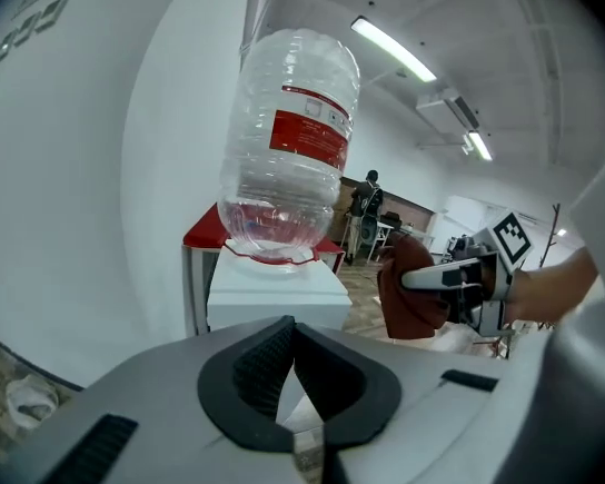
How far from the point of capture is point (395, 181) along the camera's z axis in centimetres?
343.6

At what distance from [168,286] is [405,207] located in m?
4.668

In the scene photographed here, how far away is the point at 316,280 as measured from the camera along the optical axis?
1.123 ft

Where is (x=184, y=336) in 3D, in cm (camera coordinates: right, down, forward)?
(-50.5, 41.0, 56.8)

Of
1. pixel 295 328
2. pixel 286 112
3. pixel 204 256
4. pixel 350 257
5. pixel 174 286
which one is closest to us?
pixel 295 328

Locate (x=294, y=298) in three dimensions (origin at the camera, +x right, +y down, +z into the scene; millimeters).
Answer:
(-14, 97, 279)

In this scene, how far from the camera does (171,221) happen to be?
17.58 inches

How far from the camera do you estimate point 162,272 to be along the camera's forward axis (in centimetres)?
39.2

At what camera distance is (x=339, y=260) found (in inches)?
36.52

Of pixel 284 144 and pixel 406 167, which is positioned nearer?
pixel 284 144

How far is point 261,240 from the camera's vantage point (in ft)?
0.914

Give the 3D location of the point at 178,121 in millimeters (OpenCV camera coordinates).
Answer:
(-343, -344, 344)

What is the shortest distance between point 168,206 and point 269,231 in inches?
14.88

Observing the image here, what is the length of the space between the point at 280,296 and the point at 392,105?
402.7cm

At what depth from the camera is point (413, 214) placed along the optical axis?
13.294 ft

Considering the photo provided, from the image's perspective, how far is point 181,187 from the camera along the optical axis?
1.641ft

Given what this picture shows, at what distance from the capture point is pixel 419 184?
3736 millimetres

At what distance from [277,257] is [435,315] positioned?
0.281 metres

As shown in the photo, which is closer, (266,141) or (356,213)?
(266,141)

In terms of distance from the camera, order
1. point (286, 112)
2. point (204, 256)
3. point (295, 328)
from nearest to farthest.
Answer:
point (295, 328) < point (286, 112) < point (204, 256)

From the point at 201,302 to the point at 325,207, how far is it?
0.816 m

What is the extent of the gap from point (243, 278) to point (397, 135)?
4243 mm

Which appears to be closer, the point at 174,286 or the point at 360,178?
the point at 174,286
